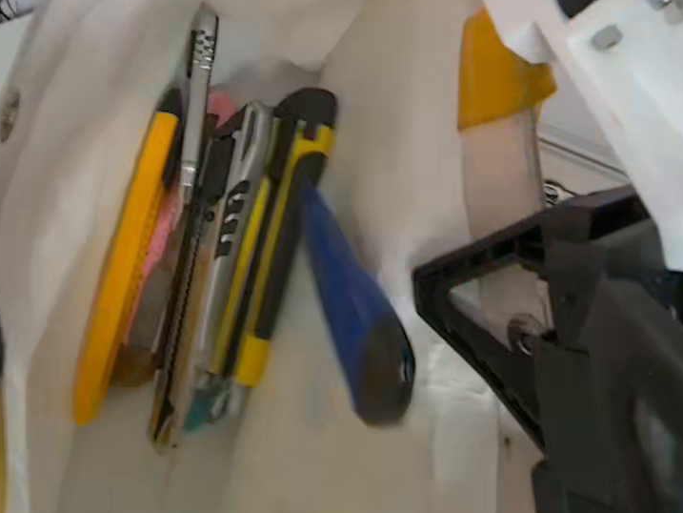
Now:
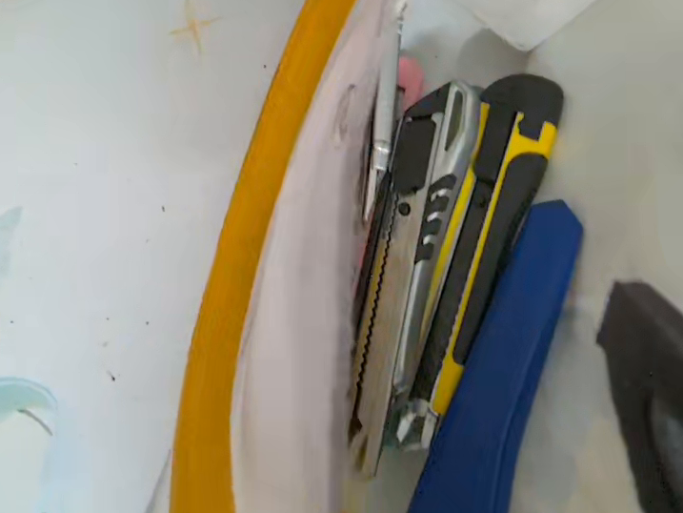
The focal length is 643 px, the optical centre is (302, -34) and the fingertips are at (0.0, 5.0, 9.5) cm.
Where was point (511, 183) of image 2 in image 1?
[297, 179]
